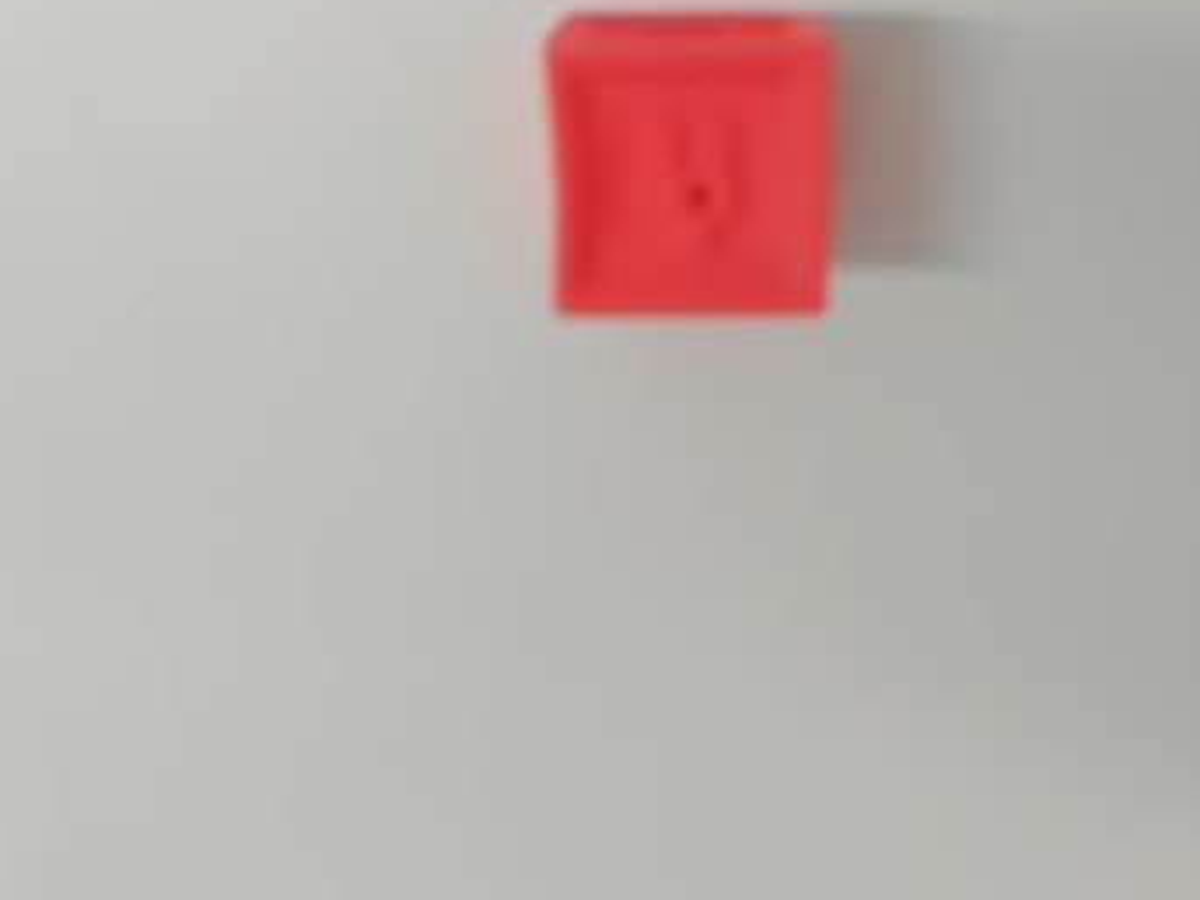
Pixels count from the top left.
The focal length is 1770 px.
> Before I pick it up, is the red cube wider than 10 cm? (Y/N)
N
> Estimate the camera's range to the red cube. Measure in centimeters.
approx. 33.4 cm
